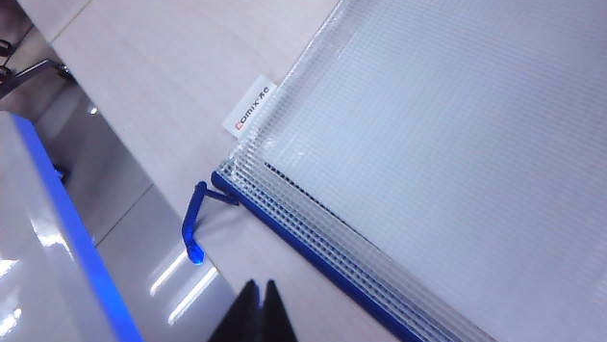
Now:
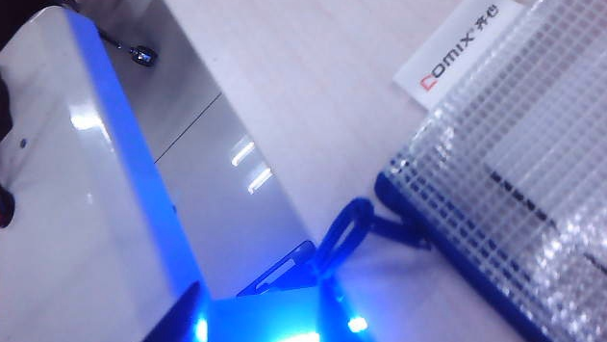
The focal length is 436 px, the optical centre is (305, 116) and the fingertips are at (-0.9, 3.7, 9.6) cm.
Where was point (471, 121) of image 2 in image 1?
[258, 142]
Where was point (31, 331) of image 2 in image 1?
out of view
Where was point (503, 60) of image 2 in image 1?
[269, 111]
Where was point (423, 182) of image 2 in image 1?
[236, 174]
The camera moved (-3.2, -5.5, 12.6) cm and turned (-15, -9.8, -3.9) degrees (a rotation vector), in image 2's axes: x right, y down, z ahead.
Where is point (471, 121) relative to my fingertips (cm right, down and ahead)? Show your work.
Match in image 1: (258, 142)
Lens distortion: small
Corrected for the turn = (258, 142) rotated by (15, 9.8, 3.9) degrees = (335, 26)
Shift in x = 335 − 471 = -136 px
Pixels from centre = 335 − 305 = 30 px
Depth = (focal length × move right − pixels from centre × move ahead) / shift = (436 × (-3.2) − 30 × 12.6) / (-136) = (-1395.2 − 378) / (-136) = -1773.2 / (-136) = 13.0 cm
Right of the camera = (x − centre x) × depth / focal length = (471 − 305) × 13.0 / 436 = 4.9 cm
Down from the camera = (y − centre y) × depth / focal length = (121 − 116) × 13.0 / 436 = 0.1 cm
From the fingertips = (right, down, depth) − fingertips = (4.9, 0.1, 13.0) − (-0.9, 3.7, 9.6) = (5.8, -3.6, 3.4) cm
Between the fingers? no
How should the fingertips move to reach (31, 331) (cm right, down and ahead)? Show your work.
Match in image 1: out of view, so can't triangulate
Depth by eye ≈ 22.4 cm
Right of the camera = (x − centre x) × depth / focal length = (31 − 305) × 22.4 / 436 = -14.1 cm
Down from the camera = (y − centre y) × depth / focal length = (331 − 116) × 22.4 / 436 = 11.0 cm
From the fingertips = (right, down, depth) − fingertips = (-14.1, 11.0, 22.4) − (-0.9, 3.7, 9.6) = (-13.2, 7.3, 12.8) cm
Between the fingers? no
